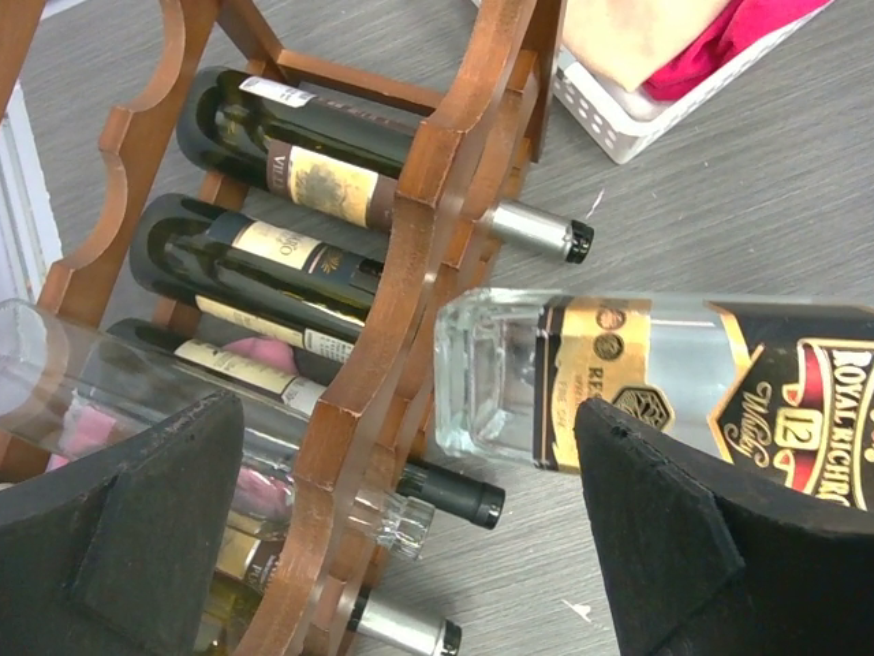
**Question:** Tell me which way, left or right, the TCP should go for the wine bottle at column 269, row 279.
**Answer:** Pretty sure it's left.

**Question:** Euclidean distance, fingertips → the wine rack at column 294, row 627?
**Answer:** The gap is 0.104 m.

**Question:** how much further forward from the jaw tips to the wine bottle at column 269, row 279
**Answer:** 0.189 m.

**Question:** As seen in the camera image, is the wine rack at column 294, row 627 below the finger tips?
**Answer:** Yes.

